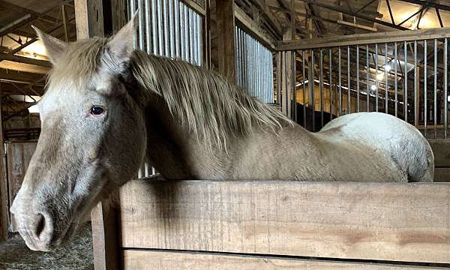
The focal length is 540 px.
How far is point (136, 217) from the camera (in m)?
2.19
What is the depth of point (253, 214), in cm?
207.8
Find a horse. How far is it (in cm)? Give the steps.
Location: (181, 134)
Edge pixels: (40, 134), (427, 143)
Size in the image = sqrt((427 - 40)^2 + (143 - 134)^2) = 387 px
Physical size: about 162.4 cm
Depth = focal length * physical size / size in the image = 540 * 162.4 / 387 = 226.6 cm
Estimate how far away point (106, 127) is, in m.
2.10
